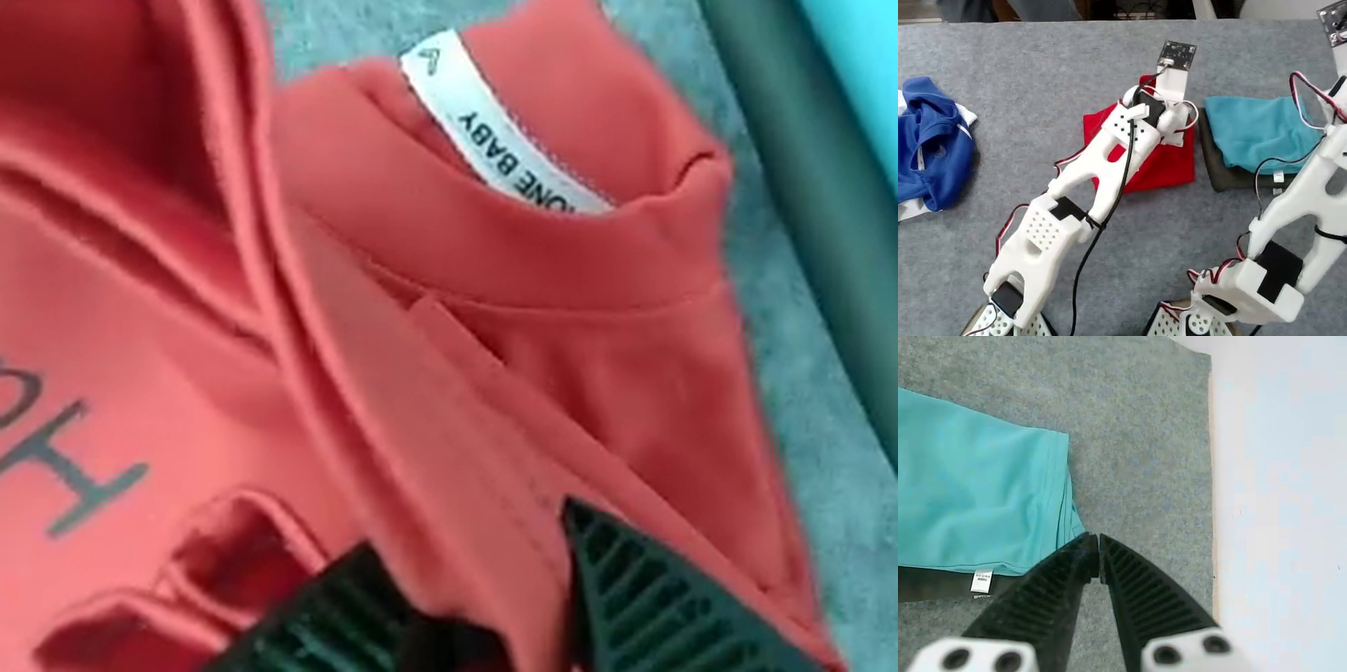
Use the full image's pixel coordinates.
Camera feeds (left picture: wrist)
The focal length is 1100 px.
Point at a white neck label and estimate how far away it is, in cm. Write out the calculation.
Pixel: (500, 129)
Edge pixels: (415, 47), (562, 211)
Size in the image = sqrt((562 - 415)**2 + (211 - 47)**2) = 220 px
Real size ~ 3.5 cm
Depth = focal length * real size / size in the image = 1100 * 3.5 / 220 = 17.5 cm
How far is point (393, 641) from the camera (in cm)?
10.1
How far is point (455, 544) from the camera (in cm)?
10.4
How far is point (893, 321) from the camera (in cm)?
19.5
